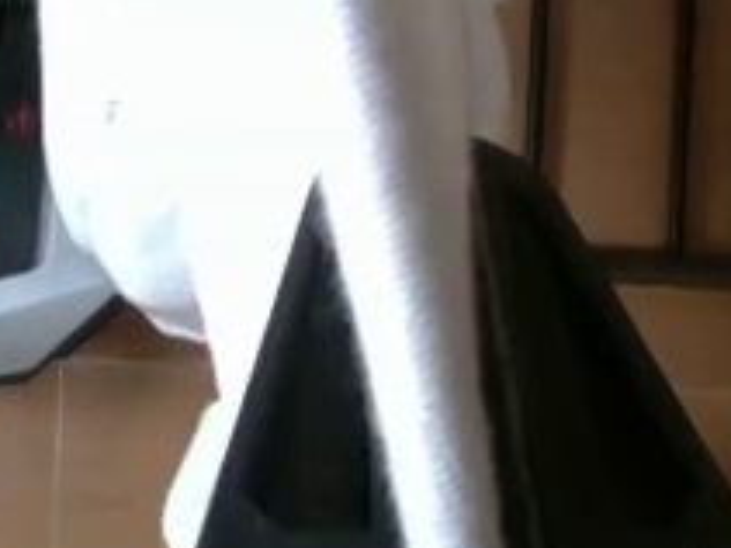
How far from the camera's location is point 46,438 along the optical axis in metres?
1.185

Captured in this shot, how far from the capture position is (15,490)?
1.190 meters

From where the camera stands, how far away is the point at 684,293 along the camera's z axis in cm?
117.6

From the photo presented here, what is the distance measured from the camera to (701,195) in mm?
1172

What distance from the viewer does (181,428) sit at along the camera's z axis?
1.194 m

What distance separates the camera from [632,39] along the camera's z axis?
1.160 metres

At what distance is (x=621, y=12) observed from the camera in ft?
3.799

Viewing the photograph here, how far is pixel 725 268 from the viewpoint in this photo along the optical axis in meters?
1.120
